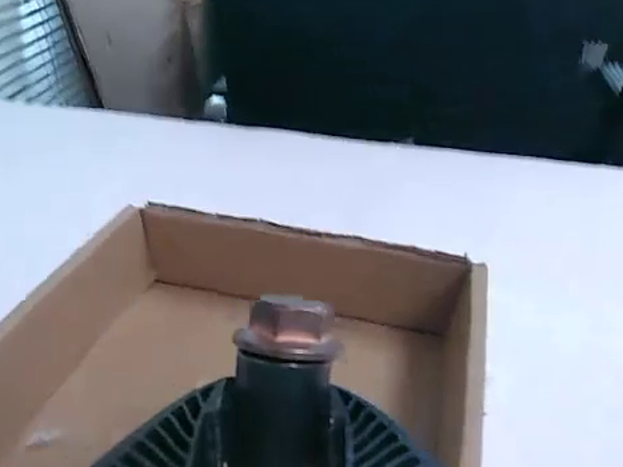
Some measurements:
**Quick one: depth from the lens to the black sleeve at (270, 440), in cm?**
I'd estimate 11.7 centimetres.

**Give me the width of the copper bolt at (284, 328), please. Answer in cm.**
I'd say 1.7 centimetres.

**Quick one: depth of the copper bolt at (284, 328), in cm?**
The copper bolt at (284, 328) sits about 11.6 centimetres away.

